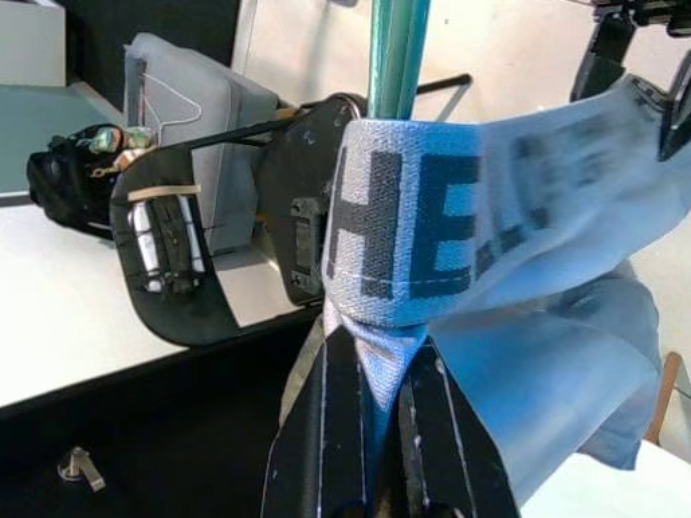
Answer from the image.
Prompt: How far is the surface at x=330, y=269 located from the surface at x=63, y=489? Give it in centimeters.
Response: My estimate is 115.9 cm.

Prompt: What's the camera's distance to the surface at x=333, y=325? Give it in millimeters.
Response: The camera is 92 mm from the surface at x=333, y=325.

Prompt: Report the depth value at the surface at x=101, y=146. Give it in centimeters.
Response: 146.9 cm or so.

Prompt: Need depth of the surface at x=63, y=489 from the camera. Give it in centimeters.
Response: The surface at x=63, y=489 sits about 101.1 cm away.

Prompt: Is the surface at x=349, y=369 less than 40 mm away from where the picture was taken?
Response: no

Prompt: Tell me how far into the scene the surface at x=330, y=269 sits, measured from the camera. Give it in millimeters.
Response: About 90 mm.

